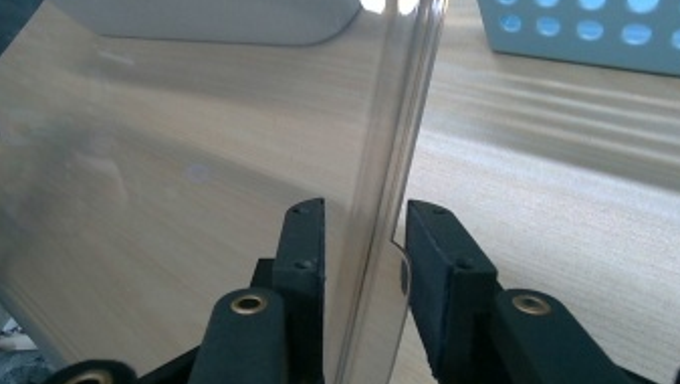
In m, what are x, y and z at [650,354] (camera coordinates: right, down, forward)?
(0.096, 0.050, 0.135)

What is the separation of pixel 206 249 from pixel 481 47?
16.1 cm

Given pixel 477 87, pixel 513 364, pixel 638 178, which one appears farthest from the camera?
pixel 477 87

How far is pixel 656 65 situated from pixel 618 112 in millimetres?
20

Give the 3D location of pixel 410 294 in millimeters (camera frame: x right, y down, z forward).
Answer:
(15, 22, 93)

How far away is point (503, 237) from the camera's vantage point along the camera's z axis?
16.9cm

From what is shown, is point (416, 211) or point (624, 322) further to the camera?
point (624, 322)

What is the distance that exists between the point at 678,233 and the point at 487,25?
0.109m

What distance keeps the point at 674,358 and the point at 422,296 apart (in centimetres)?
10.1

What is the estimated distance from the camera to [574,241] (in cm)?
15.9

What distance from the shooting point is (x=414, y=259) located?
93mm

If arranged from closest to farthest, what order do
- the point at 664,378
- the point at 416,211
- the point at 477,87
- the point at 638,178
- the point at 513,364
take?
the point at 513,364, the point at 416,211, the point at 664,378, the point at 638,178, the point at 477,87

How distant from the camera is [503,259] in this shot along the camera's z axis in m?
0.166

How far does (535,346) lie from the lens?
61mm

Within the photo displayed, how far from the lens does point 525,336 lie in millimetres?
63

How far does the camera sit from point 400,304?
0.313 ft

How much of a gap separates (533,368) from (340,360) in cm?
4.5

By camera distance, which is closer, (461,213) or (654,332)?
(654,332)

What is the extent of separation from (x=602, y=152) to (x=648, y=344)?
0.230 ft

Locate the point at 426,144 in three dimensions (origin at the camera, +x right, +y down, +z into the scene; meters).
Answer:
(0.039, -0.021, 0.202)

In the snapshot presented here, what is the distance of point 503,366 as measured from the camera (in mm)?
69

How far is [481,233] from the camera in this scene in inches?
6.84

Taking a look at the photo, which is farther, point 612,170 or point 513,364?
point 612,170
